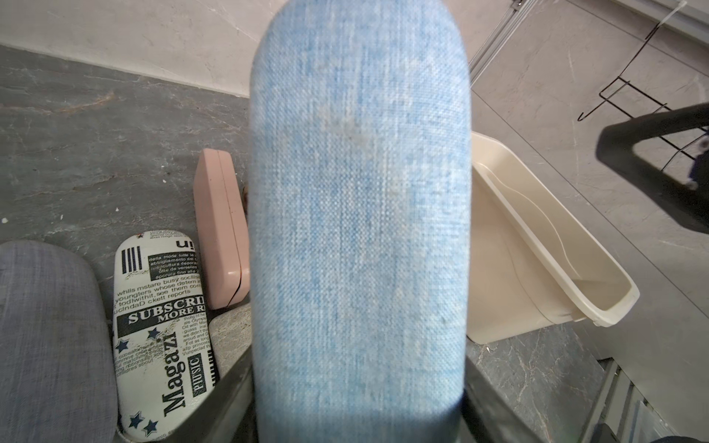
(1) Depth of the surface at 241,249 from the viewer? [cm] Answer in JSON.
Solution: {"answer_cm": 23.4}
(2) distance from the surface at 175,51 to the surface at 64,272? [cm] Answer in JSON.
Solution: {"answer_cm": 39.6}
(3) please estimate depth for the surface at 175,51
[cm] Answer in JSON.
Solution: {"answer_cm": 43.0}
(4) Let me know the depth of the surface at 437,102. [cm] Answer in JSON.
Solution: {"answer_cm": 6.0}
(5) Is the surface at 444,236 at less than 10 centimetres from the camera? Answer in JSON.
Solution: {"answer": true}
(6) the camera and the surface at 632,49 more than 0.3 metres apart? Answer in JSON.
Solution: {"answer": true}
